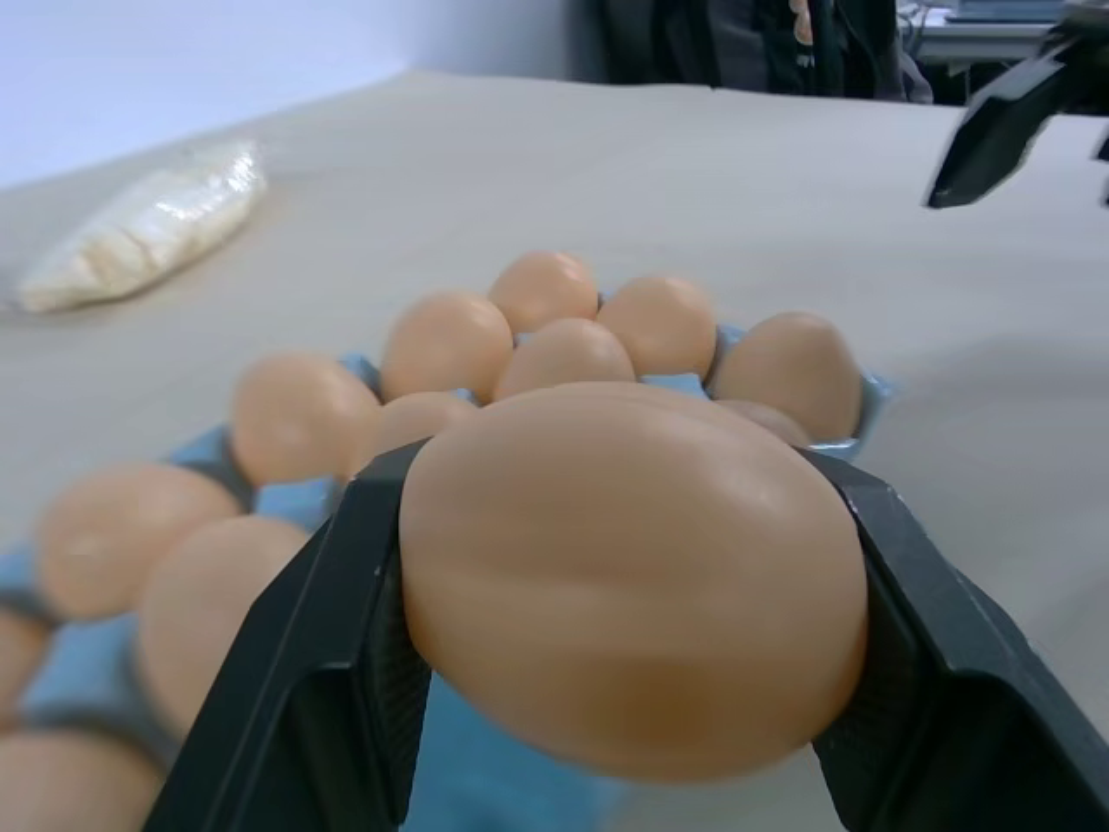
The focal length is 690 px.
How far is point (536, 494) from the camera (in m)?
0.065
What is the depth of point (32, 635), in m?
0.139
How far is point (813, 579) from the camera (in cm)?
6.3
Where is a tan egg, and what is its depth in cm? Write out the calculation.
Pixel: (633, 572)
Edges: (404, 582), (865, 582)
Apparent span = 865 − 404 = 461 px
Real span ≈ 4.5 cm
Depth = focal length × real span / apparent span = 690 × 4.5 / 461 = 6.7 cm
